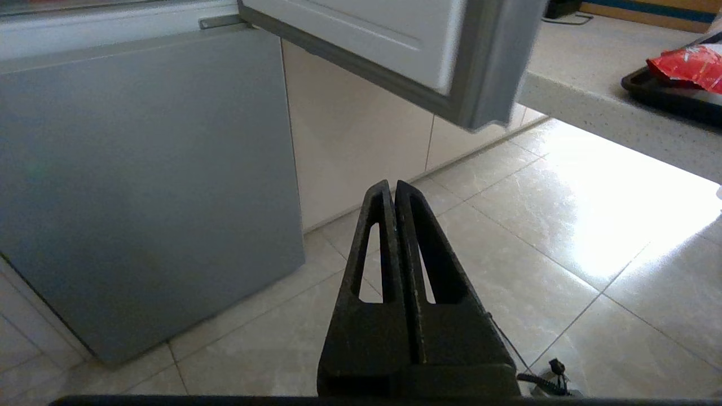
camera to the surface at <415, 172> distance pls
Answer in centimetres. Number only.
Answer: 152
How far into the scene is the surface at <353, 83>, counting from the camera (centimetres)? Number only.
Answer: 105
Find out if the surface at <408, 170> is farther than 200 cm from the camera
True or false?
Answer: false
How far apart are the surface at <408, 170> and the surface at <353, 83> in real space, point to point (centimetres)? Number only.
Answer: 52
